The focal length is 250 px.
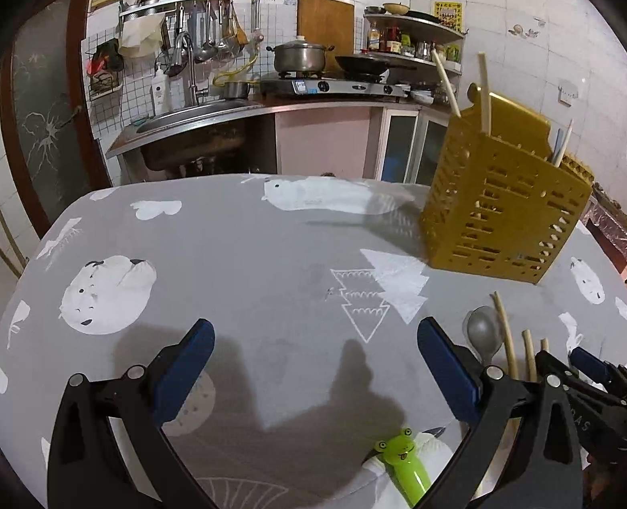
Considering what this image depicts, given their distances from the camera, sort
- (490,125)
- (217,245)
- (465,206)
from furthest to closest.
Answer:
1. (217,245)
2. (465,206)
3. (490,125)

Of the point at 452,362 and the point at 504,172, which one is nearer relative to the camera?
the point at 452,362

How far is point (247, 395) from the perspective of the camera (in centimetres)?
12.5

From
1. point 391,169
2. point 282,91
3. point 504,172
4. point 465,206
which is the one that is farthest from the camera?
point 391,169

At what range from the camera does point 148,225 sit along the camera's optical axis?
23.2 cm

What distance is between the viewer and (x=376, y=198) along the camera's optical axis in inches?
10.53

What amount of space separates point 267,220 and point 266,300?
0.095 m

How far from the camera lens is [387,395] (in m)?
0.128

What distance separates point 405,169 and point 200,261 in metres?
1.513

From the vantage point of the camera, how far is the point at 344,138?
3.602ft

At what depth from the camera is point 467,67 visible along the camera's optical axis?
3.718 ft

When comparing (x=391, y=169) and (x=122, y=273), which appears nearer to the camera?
(x=122, y=273)

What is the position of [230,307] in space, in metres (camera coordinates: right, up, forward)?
(-0.060, -0.038, 0.169)

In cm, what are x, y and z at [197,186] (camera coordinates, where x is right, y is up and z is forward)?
(-15.4, 9.0, 29.4)

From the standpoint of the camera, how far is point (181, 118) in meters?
0.777

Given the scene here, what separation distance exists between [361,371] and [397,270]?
95 mm

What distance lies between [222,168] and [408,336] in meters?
1.267

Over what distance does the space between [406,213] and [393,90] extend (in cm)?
121.7

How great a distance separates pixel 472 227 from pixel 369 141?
3.903 ft

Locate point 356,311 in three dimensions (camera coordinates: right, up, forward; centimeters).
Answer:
(3.1, -4.1, 17.2)

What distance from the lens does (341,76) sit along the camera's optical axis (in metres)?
1.142

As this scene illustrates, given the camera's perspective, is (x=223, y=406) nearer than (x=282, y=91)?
Yes

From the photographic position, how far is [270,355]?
0.477ft
